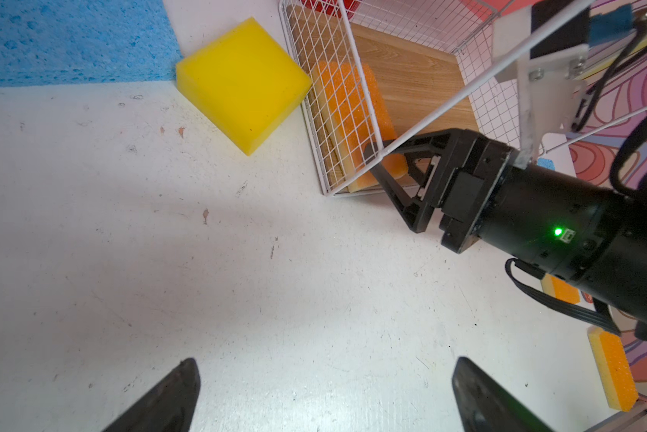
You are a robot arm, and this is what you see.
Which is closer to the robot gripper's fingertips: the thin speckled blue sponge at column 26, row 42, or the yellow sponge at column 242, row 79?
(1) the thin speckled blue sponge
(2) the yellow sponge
(2)

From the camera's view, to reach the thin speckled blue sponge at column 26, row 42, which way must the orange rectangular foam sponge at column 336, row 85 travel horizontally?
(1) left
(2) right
(1)

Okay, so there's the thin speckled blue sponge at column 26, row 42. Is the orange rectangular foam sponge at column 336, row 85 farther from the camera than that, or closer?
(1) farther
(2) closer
(1)

